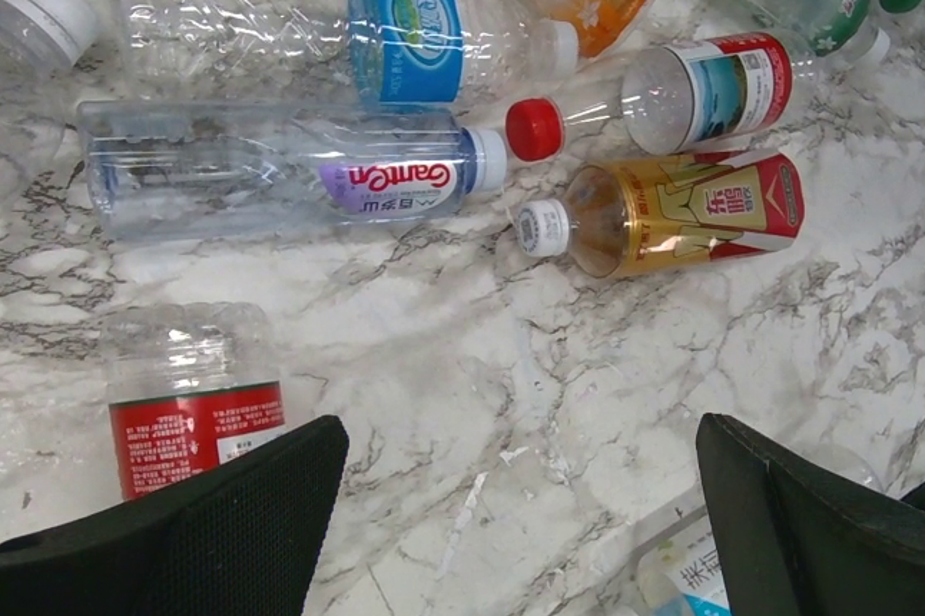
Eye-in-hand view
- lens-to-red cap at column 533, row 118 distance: 32.6 cm.
